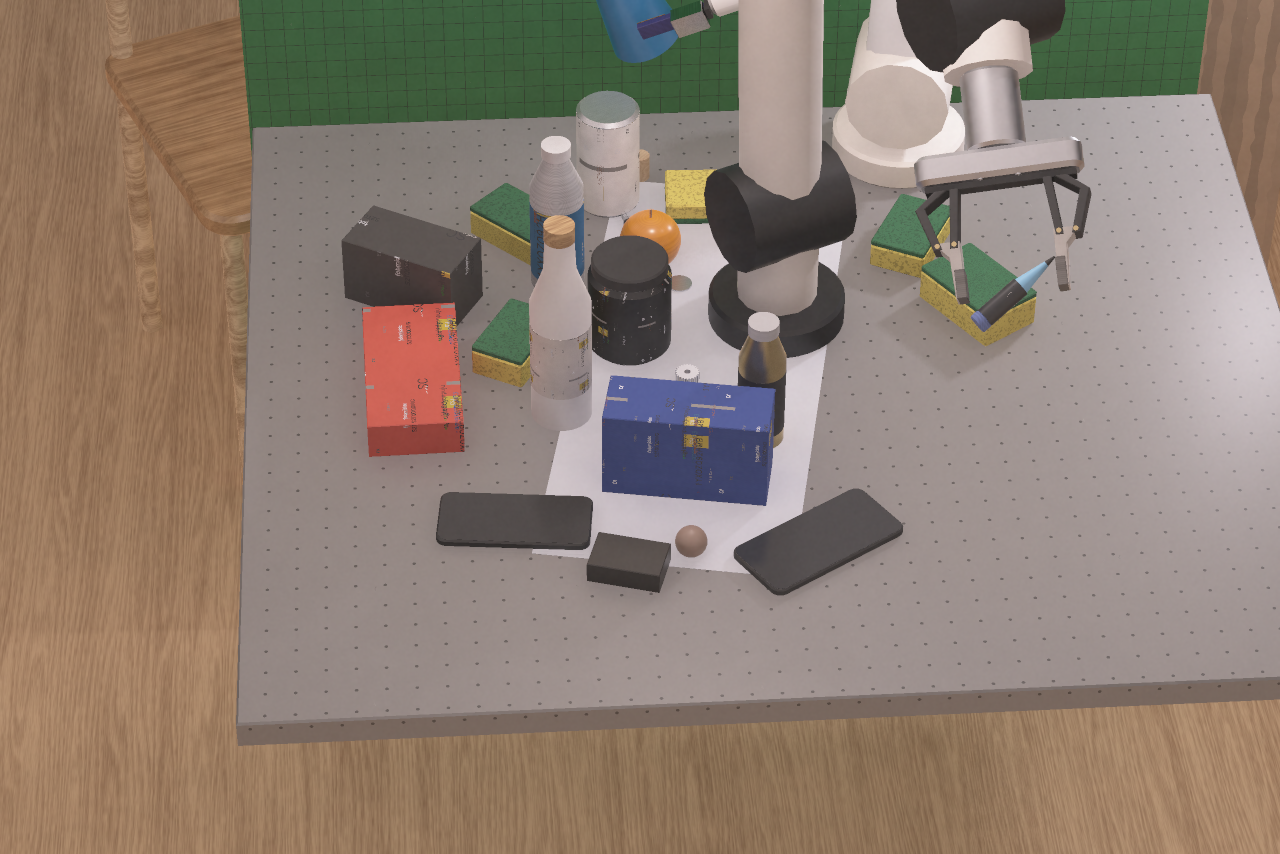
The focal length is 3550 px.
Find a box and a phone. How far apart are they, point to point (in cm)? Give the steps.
Box: at (687, 440), depth ≈ 334.9 cm
Phone: at (514, 521), depth ≈ 336.1 cm
Gap in the image plane ≈ 18.1 cm
Depth gap = 336.1 - 334.9 = 1.2 cm
Total distance = √(gap in the image plane² + depth gap²) = √(18.1² + 1.2²) = 18.1 cm
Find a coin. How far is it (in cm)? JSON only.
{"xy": [681, 283], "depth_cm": 364.7}
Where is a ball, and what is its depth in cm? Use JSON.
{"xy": [691, 541], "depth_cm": 331.6}
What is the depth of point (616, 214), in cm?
372.7
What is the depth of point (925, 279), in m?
3.611
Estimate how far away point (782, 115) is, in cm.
340.2
